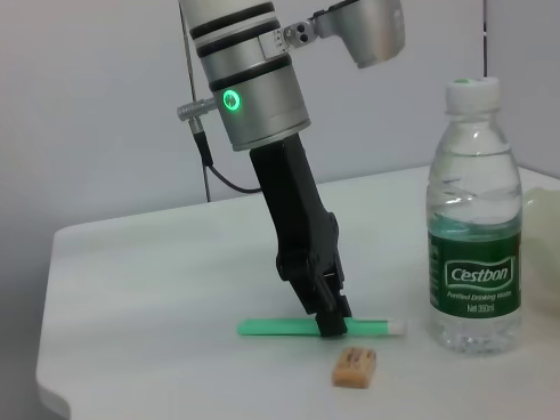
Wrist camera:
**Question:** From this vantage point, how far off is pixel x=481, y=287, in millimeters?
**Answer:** ~445 millimeters

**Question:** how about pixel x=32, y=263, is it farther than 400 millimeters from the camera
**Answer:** yes

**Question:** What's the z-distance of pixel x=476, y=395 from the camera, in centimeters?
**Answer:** ~41.8 centimeters

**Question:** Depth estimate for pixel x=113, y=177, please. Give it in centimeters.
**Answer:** ~86.9 centimeters

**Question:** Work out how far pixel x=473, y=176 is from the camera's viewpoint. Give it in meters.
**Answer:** ~0.435 meters

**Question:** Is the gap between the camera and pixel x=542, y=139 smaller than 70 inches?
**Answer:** yes

